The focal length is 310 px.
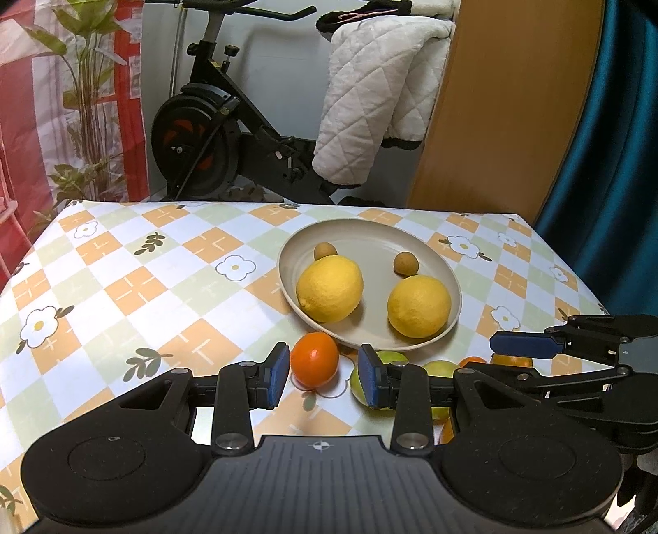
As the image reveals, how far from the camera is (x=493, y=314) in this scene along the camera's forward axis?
0.326 metres

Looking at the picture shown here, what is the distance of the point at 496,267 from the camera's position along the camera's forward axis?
1.318ft

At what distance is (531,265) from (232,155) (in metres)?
1.037

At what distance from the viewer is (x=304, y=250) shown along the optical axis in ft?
1.126

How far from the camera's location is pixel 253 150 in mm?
1062

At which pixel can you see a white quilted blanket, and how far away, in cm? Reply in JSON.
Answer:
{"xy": [370, 103], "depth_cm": 65.3}

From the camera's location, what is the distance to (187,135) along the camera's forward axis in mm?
1042

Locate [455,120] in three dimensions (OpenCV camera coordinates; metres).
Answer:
(0.273, -0.323, 0.528)

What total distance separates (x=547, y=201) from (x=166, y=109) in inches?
52.35

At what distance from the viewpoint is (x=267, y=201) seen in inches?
53.28

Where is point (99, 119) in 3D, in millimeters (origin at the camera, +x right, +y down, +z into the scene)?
(-643, -458, 626)

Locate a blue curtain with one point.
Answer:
[617, 144]

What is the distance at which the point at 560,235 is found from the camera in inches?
21.18

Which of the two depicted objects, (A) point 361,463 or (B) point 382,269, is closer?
(A) point 361,463

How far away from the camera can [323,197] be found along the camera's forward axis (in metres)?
1.084

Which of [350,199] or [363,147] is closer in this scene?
[363,147]

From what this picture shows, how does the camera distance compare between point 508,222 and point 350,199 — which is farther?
point 350,199

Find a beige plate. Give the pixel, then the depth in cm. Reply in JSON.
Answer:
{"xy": [429, 254], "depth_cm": 35.9}

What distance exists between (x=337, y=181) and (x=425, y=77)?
1.232 ft

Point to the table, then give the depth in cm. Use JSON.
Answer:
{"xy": [123, 288], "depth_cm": 27.8}

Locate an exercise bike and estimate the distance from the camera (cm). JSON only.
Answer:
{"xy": [214, 136], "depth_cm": 102.1}

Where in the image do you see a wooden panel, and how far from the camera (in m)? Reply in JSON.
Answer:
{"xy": [506, 103], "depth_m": 0.462}

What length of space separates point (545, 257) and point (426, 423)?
1.812 ft
